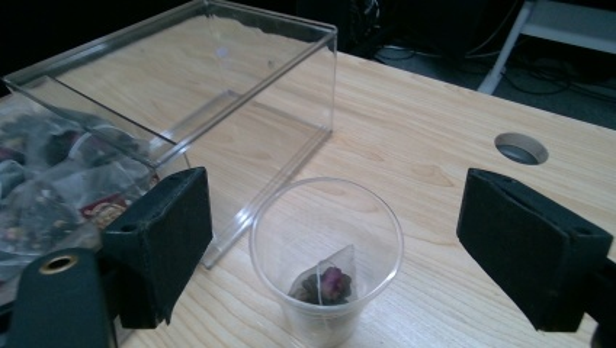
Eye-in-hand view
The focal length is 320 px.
more distant of the spot at pixel (225, 113) / the bench at (436, 167)	the bench at (436, 167)
the spot at pixel (164, 234) depth estimate	69 millimetres
closest between the spot at pixel (535, 25) and the spot at pixel (196, 329)	the spot at pixel (196, 329)
the spot at pixel (403, 35) depth estimate	1869 millimetres
true distance the bench at (436, 167) to the spot at pixel (535, 25)	1513 millimetres
